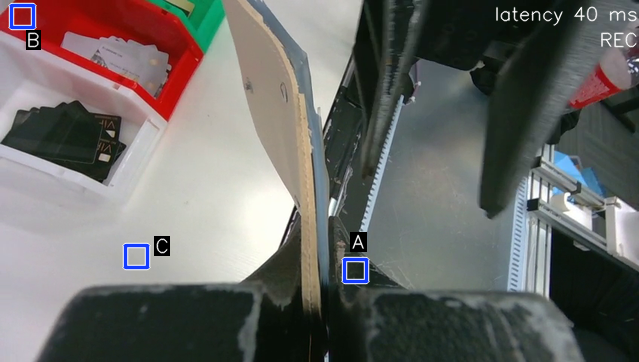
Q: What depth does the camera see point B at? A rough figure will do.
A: I'd estimate 35 cm.
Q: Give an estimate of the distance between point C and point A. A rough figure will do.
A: About 40 cm apart.
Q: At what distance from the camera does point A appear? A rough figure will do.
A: Somewhere near 9 cm.
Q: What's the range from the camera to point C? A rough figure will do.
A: Approximately 40 cm.
